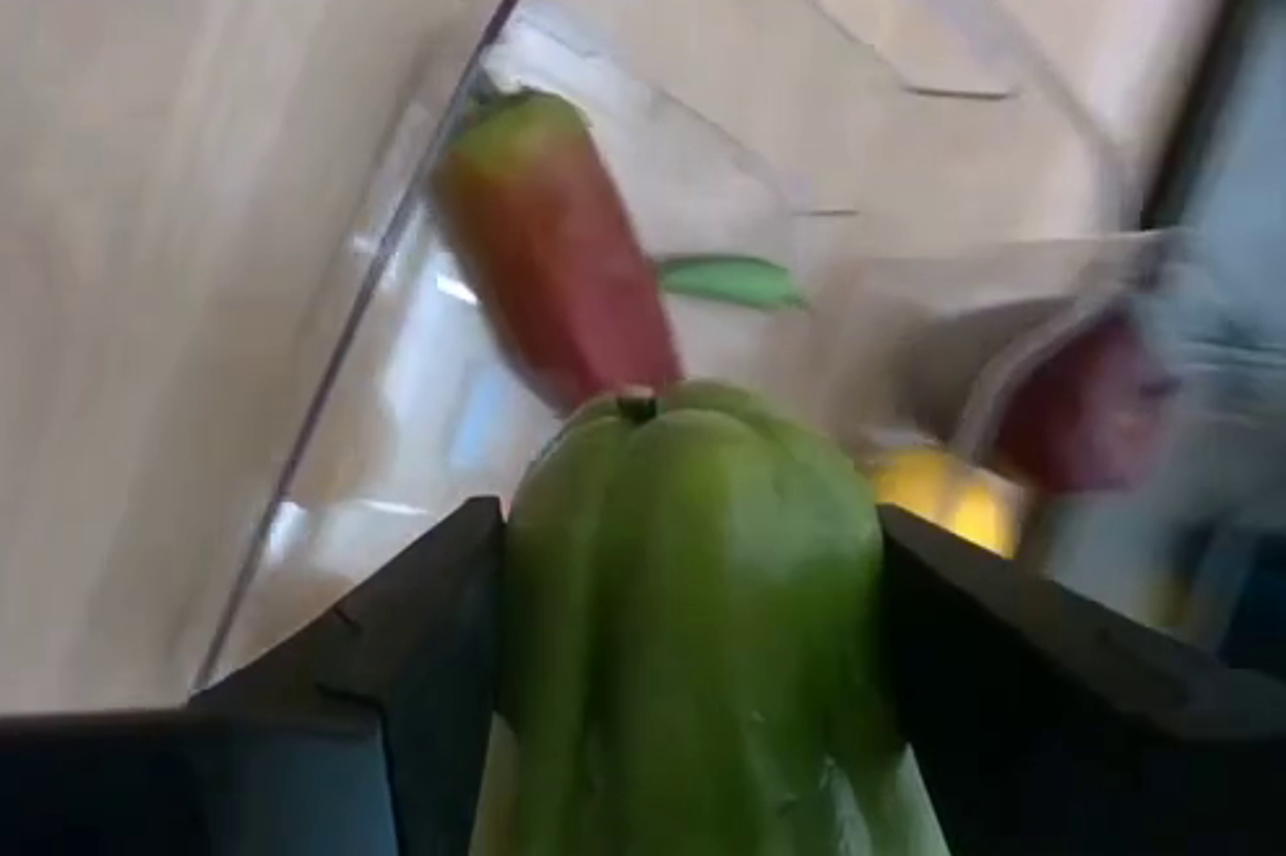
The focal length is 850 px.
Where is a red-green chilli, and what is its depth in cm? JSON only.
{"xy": [550, 248], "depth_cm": 22.2}
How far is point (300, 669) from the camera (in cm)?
6.3
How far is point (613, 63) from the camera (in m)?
0.257
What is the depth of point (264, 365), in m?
0.225
